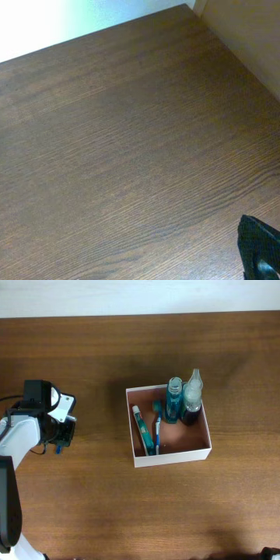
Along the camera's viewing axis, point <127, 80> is 48 centimeters out.
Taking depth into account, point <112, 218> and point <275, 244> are 31 centimeters apart.
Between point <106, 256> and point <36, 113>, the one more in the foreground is point <106, 256>.
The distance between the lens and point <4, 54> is 45 centimeters.
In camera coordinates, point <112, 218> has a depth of 36 centimeters.
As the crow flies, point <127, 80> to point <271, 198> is 31 centimeters.
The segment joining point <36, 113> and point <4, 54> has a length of 14 centimeters.
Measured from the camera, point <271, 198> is 42 centimeters away.
